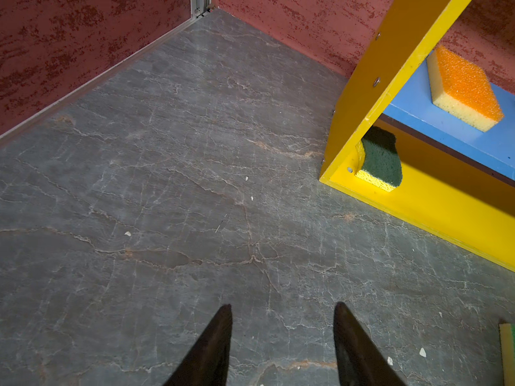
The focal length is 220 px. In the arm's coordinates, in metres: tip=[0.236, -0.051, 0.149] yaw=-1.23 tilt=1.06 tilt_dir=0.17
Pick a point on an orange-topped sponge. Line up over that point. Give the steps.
Orange-topped sponge: pixel (462, 93)
Spot straight below the gripper: (236, 329)
Error right in the image ≈ 0.195 m
Error up in the image ≈ 0.197 m
Image right, in the arm's axes = (cos(yaw), sin(yaw)) = (cos(-1.23), sin(-1.23)) = (0.334, -0.942)
Image up, in the arm's axes = (-sin(yaw), cos(yaw)) = (0.942, 0.334)
Move = error right * image right + error up * image up = 0.195 * (0.334, -0.942) + 0.197 * (0.942, 0.334) = (0.251, -0.118) m
New position = tip + move = (0.236, -0.051) + (0.251, -0.118) = (0.487, -0.169) m
Length of the move = sqrt(0.251^2 + (-0.118)^2) = 0.277 m
Lined up to begin with (within 0.02 m)? 0.277 >= 0.02, so no
